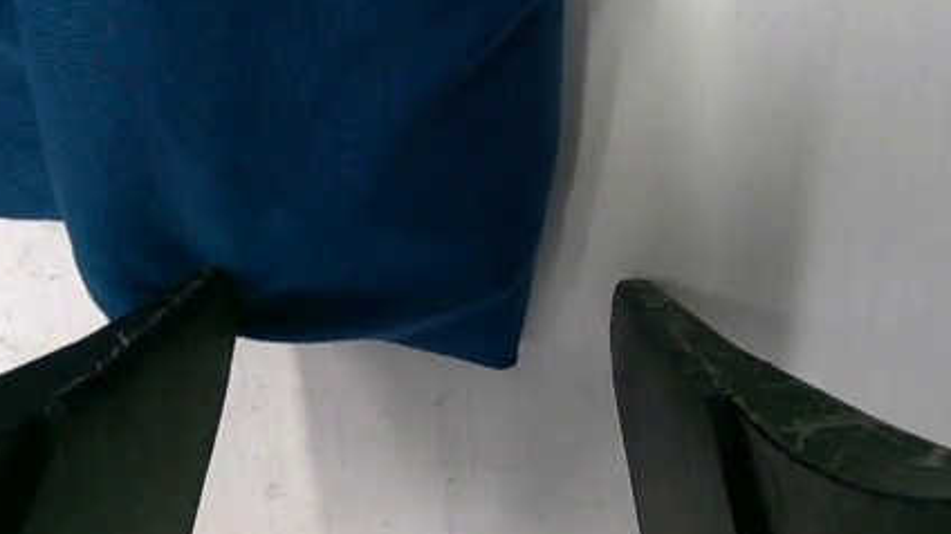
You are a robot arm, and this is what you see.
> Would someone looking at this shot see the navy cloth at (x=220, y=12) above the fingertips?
yes
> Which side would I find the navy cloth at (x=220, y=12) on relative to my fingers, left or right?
left
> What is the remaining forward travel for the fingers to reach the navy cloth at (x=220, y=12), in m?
about 0.010 metres
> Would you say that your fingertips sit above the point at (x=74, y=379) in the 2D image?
yes
